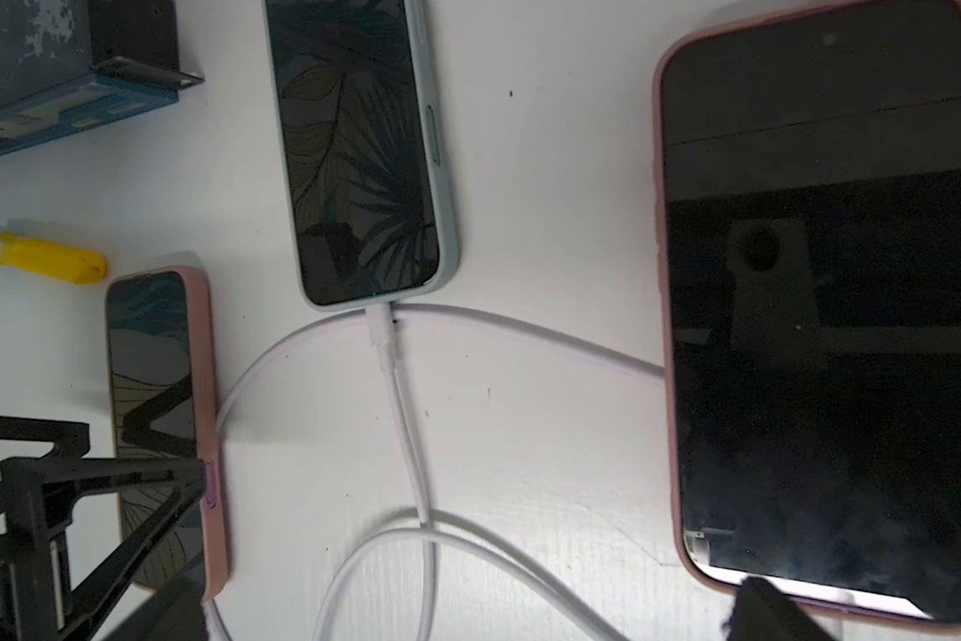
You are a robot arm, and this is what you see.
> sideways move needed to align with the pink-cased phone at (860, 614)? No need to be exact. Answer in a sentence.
The lateral offset of the pink-cased phone at (860, 614) from the gripper fingertips is 10 centimeters right.
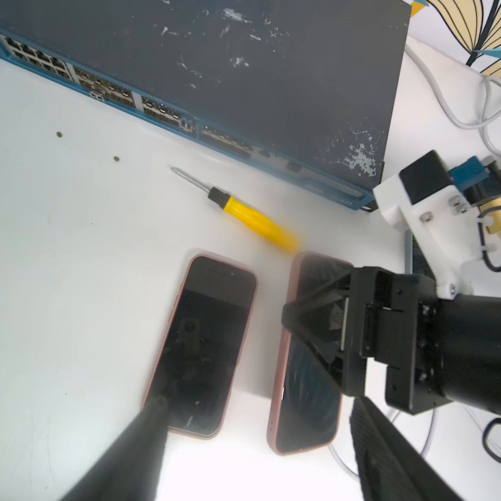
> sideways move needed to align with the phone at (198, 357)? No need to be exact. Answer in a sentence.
The lateral offset of the phone at (198, 357) from the gripper fingertips is 5 centimeters left.
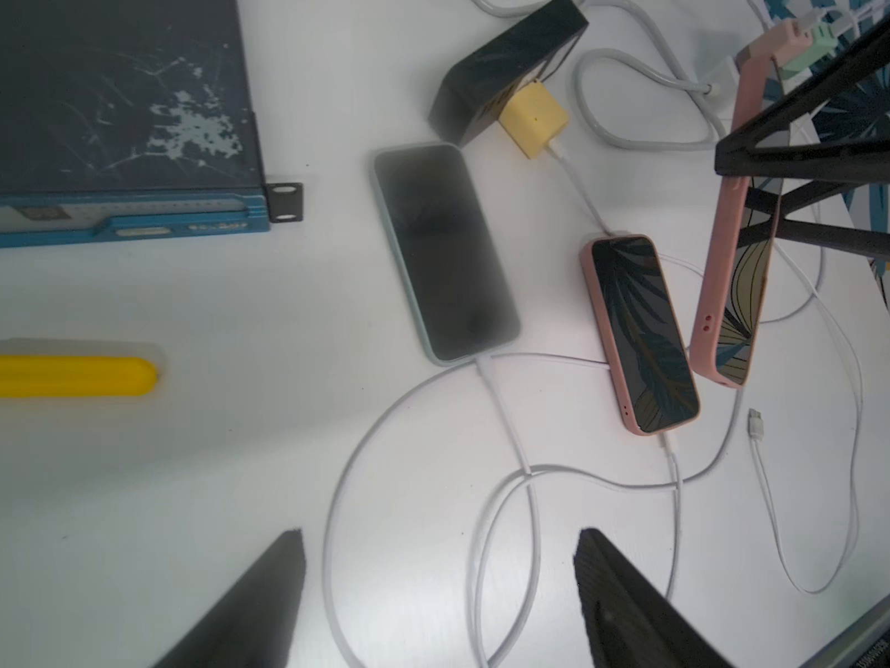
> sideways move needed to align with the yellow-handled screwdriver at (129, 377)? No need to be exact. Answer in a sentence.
The lateral offset of the yellow-handled screwdriver at (129, 377) from the gripper fingertips is 15 centimeters left.
